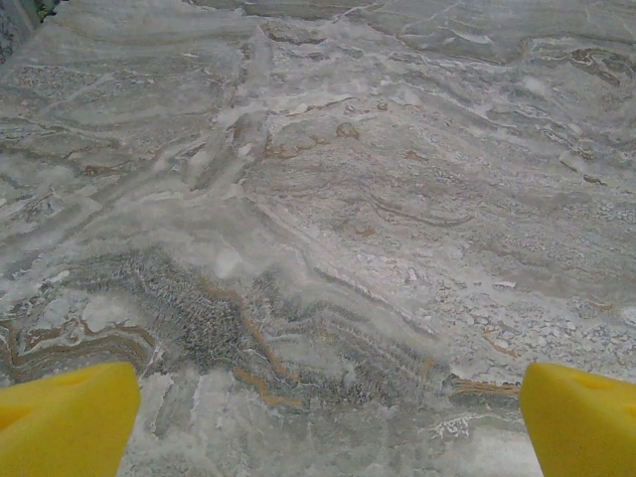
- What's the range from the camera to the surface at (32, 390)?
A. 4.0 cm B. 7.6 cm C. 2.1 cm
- B
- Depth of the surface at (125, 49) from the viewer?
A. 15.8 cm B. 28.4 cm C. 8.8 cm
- B
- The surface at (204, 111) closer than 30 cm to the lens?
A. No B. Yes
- B
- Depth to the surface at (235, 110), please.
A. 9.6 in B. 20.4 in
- A
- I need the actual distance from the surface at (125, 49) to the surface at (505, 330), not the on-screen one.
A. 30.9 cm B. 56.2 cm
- A
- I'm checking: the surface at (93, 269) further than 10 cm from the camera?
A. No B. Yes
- B
